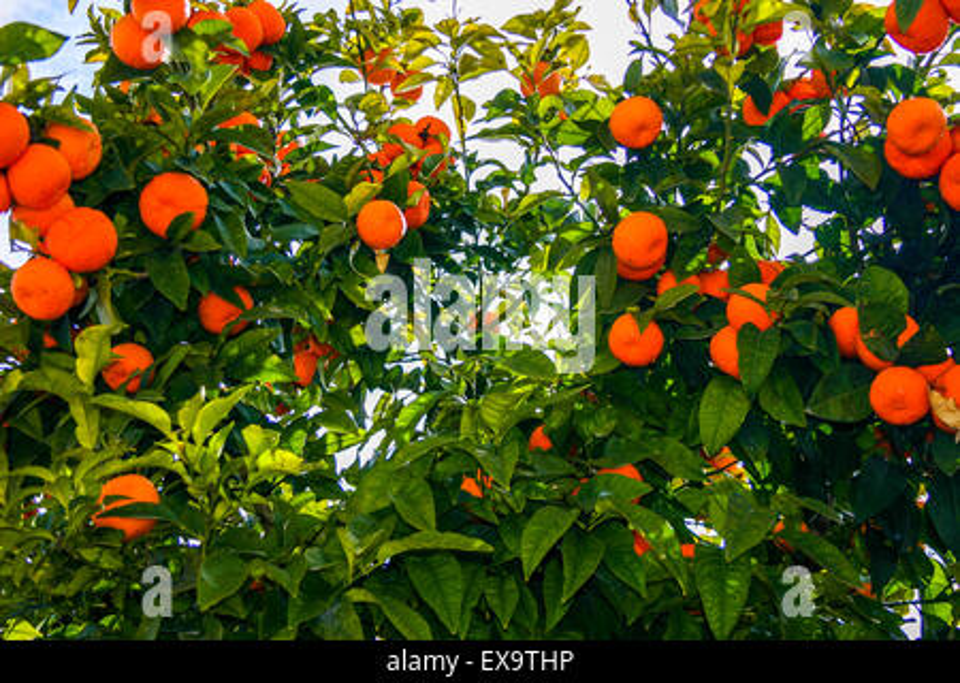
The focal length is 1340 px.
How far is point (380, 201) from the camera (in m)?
1.453
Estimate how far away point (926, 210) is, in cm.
136.8
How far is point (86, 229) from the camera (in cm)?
129.3
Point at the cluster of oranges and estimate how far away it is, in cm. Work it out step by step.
Pixel: (419, 199)
Edges: (374, 250), (429, 116)
Span in the image = sqrt((429 - 374)**2 + (250 - 116)**2) = 145 px
Real span ~ 16.8 cm
Distance = focal length * real span / span in the image = 1340 * 16.8 / 145 = 155.3 cm
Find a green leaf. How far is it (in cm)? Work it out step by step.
Pixel: (434, 545)
Edges: (380, 547), (487, 543)
Span in the image = sqrt((487 - 380)**2 + (547 - 543)**2) = 107 px
Real span ~ 8.5 cm
Distance = focal length * real span / span in the image = 1340 * 8.5 / 107 = 106.4 cm
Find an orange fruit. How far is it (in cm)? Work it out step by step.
Pixel: (82, 240)
Edges: (45, 244), (116, 235)
Span in the image = sqrt((116 - 45)**2 + (244 - 235)**2) = 72 px
Real span ~ 6.8 cm
Distance = focal length * real span / span in the image = 1340 * 6.8 / 72 = 126.6 cm
